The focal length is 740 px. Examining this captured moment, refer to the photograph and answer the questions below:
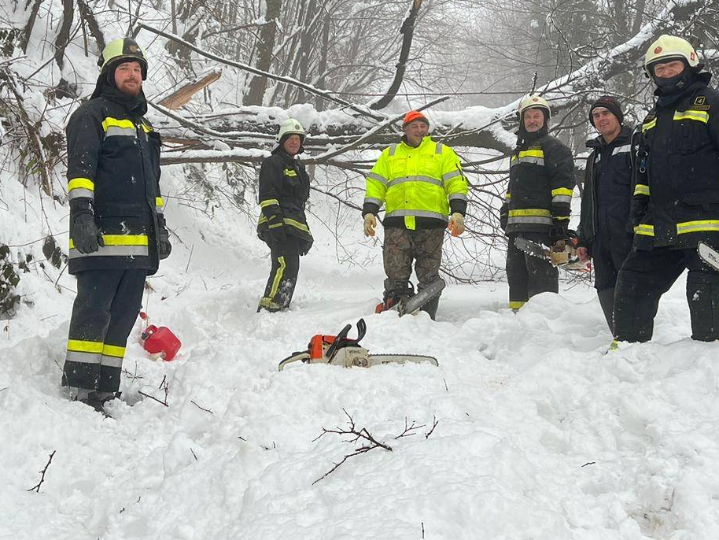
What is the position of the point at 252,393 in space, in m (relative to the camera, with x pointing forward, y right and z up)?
(3.57, -0.52, -0.59)

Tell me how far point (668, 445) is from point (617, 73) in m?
7.27

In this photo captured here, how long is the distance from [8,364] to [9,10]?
402 centimetres

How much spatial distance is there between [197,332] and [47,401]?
274 centimetres

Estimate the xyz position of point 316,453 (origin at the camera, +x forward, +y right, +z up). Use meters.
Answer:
(2.88, -0.17, -0.69)

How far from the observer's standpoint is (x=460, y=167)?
7.36 metres

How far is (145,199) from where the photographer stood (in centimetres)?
401

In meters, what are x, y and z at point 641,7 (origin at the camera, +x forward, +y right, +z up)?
(15.71, 6.01, 5.62)

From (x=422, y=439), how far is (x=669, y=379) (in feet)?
4.04

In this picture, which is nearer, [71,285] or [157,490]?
[157,490]

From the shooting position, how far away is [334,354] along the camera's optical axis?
168 inches

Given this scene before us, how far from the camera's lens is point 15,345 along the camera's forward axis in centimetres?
404

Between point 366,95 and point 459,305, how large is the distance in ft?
33.0

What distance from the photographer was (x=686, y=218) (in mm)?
3951

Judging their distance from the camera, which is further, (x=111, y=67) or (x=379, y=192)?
(x=379, y=192)

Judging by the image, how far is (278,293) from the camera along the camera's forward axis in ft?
23.3

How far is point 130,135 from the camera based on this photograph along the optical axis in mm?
3994

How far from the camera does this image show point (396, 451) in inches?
108

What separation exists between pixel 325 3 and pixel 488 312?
884 cm

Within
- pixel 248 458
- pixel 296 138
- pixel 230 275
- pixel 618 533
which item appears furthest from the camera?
pixel 230 275

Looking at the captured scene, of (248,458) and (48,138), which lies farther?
(48,138)

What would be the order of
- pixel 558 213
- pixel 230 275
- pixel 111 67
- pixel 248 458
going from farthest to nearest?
pixel 230 275
pixel 558 213
pixel 111 67
pixel 248 458

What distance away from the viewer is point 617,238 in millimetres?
4921
